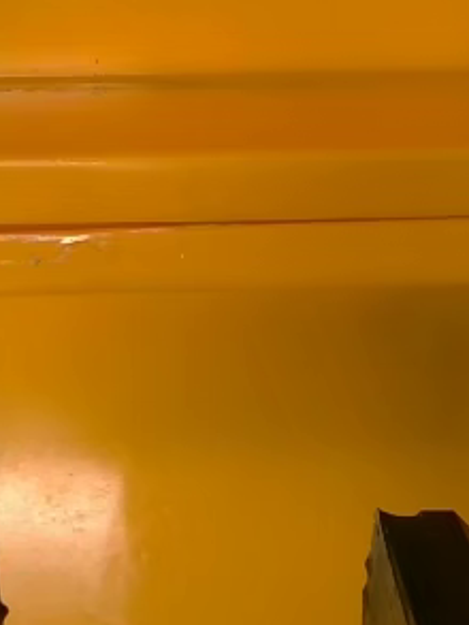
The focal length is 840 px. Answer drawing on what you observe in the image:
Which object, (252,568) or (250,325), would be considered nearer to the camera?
(250,325)

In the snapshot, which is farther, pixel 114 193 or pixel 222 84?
pixel 222 84

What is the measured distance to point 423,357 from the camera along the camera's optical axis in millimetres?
269

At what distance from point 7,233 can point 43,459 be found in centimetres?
11.8

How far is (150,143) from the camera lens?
18.0 cm

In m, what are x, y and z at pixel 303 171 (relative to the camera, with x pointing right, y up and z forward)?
(0.015, 0.029, 0.175)

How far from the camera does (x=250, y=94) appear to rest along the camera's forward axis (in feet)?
0.714

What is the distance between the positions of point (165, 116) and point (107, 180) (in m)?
0.035

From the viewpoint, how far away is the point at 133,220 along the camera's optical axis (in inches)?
7.01

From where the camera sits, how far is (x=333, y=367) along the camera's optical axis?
10.57 inches

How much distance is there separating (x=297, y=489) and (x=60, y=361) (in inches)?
3.45

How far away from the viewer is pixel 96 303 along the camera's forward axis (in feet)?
0.835

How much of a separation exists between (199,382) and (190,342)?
0.56 inches

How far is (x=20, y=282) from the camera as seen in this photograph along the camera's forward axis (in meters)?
0.183

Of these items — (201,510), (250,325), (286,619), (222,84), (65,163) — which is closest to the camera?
(65,163)

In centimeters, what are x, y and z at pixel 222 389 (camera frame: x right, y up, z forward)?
(-0.4, -2.3, 27.0)

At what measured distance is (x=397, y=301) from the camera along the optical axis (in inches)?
10.23

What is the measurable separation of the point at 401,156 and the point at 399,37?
0.220 ft

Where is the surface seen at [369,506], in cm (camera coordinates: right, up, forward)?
(4.4, -6.1, 29.2)

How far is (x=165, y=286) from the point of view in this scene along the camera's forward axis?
0.186 metres

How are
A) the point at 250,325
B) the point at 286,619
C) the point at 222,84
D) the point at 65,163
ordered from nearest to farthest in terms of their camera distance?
the point at 65,163
the point at 222,84
the point at 250,325
the point at 286,619

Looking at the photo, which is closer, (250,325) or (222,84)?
(222,84)

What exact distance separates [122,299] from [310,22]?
3.87 inches
